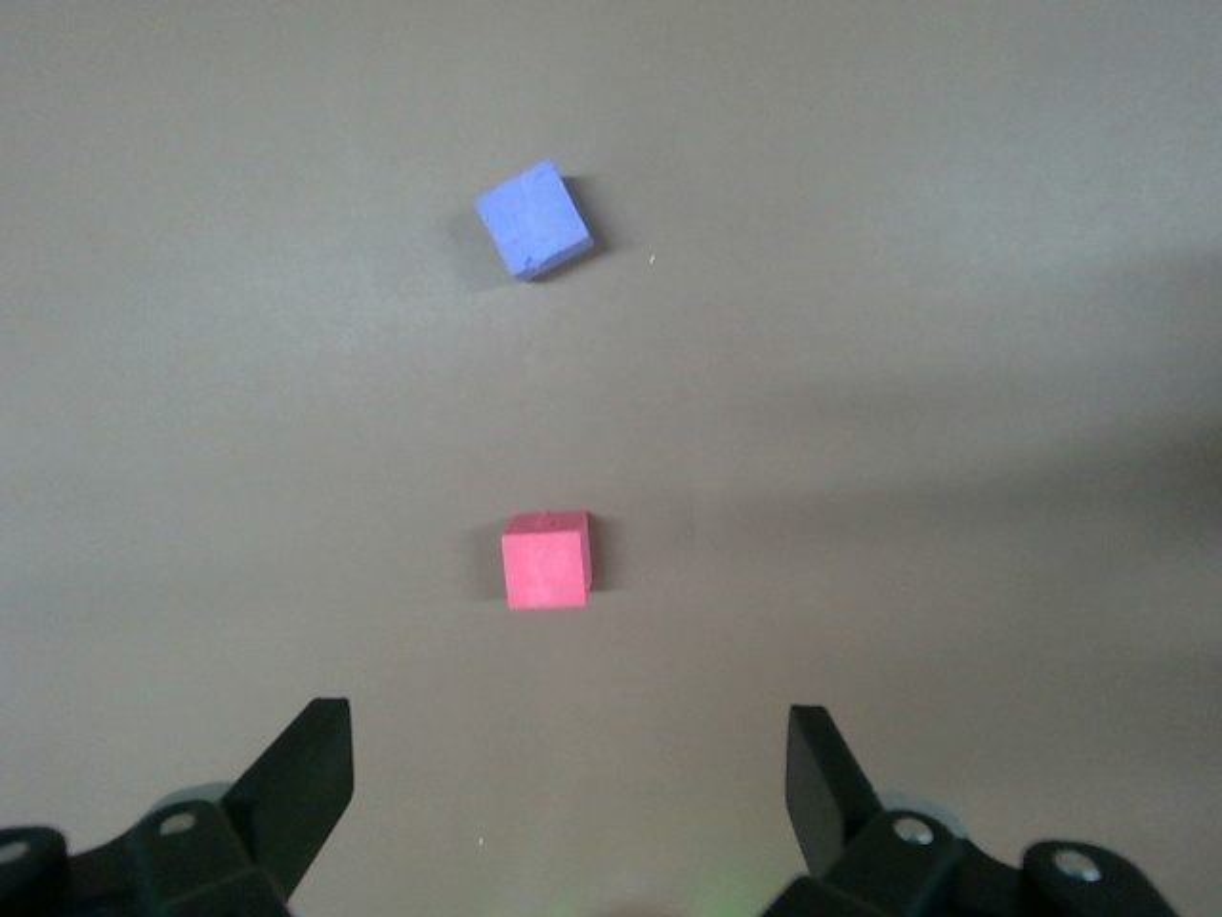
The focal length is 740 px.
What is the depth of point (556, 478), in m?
0.608
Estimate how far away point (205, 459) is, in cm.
61.3
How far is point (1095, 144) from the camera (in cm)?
54.5
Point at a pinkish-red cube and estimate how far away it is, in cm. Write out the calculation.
Position in the image: (545, 545)
Edges: (544, 512), (549, 606)
Span in pixels = sqrt((549 - 544)^2 + (606 - 512)^2) = 94 px
Real span: about 7.4 cm
Distance = focal length * real span / span in pixels = 740 * 7.4 / 94 = 58.3 cm
